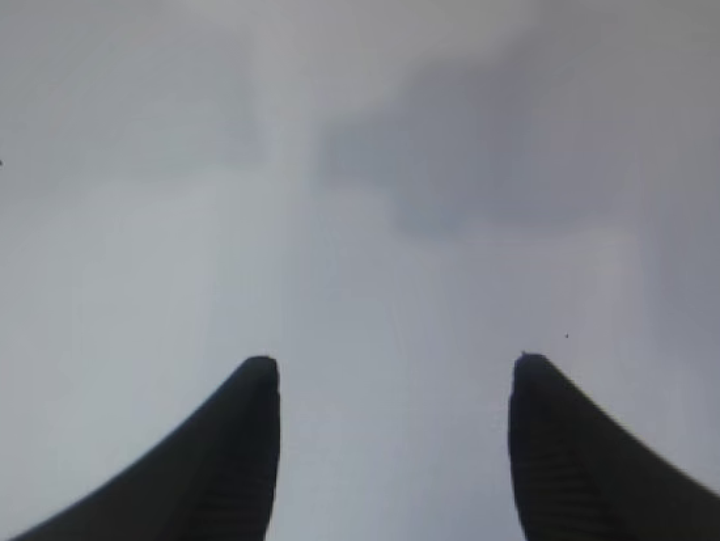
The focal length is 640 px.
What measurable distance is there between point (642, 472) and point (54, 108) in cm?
19.7

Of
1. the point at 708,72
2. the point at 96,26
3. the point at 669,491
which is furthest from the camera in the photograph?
the point at 708,72

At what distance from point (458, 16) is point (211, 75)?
85 mm

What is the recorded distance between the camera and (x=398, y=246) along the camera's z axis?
0.736 feet

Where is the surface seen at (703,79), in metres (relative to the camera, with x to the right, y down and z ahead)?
(0.124, -0.069, 0.227)

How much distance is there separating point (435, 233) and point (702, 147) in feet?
0.341

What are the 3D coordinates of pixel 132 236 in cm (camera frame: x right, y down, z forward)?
(-7.4, -1.1, 21.5)

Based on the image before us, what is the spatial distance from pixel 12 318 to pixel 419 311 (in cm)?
13.4

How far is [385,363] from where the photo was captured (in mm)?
230

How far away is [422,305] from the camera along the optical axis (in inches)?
9.00

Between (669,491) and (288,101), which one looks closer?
(669,491)

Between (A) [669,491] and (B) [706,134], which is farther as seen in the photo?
(B) [706,134]

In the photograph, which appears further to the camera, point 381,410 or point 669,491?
point 381,410

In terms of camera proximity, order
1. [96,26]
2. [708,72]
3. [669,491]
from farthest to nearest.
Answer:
[708,72], [96,26], [669,491]

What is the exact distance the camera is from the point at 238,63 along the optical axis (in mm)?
209

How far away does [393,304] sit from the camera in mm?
227

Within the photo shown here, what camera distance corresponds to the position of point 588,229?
23.1 centimetres

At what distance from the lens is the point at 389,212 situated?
0.222 meters

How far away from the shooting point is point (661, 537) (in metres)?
0.067

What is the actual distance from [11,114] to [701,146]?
9.25 inches

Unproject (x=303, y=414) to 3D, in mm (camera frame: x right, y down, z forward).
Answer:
(-20, 50, 230)

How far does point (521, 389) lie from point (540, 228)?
0.130 metres

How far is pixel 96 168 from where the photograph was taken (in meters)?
0.210
